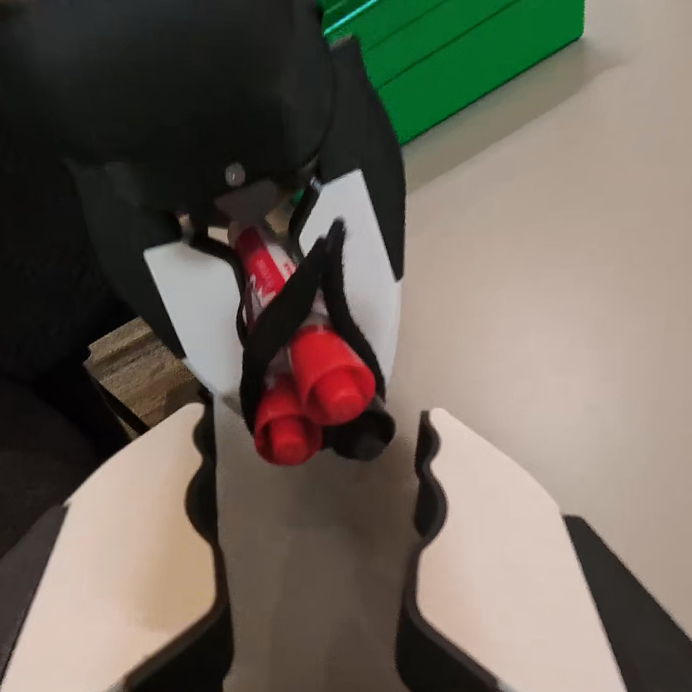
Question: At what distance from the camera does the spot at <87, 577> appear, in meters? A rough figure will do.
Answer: about 0.07 m

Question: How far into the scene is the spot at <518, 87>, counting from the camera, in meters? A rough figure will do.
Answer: about 0.46 m

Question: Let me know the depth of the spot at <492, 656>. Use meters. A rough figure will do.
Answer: about 0.06 m

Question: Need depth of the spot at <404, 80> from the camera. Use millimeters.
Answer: about 443 mm

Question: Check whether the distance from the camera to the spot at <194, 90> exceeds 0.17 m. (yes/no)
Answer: no

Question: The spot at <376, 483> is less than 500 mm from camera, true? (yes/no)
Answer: yes

